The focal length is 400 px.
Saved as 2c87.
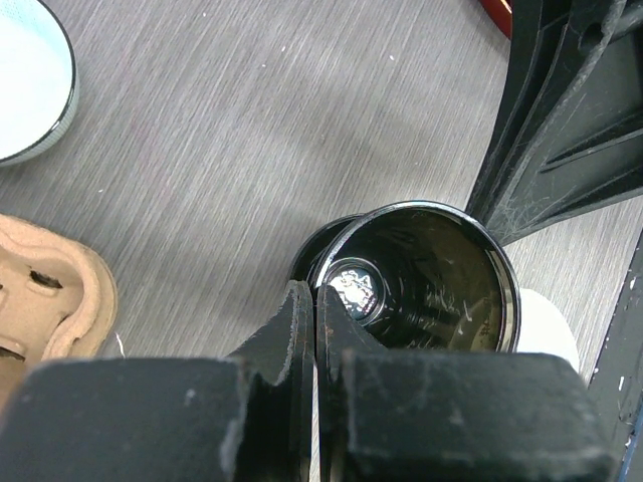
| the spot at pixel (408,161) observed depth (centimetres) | 32.8 |
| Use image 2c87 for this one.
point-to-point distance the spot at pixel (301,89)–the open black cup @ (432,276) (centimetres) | 19.1 |
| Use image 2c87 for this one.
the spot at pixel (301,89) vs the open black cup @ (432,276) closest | open black cup @ (432,276) |
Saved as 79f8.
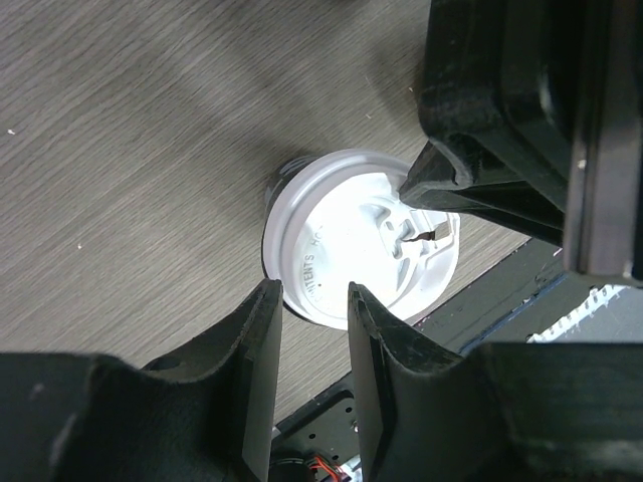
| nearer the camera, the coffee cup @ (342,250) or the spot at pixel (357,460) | coffee cup @ (342,250) |
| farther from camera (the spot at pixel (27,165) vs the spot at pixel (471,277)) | spot at pixel (471,277) |
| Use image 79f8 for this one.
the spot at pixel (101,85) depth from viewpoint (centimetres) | 21.8 |
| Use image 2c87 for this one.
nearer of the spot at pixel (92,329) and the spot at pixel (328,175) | spot at pixel (92,329) |
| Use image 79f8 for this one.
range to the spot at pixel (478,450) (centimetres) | 3.8 |
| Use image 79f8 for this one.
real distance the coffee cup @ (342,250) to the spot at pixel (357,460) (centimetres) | 29.9 |
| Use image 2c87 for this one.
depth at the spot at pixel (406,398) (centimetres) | 3.2 |
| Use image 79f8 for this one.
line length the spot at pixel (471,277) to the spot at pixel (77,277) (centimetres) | 30.2 |
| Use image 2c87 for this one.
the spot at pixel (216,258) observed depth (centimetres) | 29.1 |
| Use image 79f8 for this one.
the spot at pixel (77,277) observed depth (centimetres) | 25.2 |
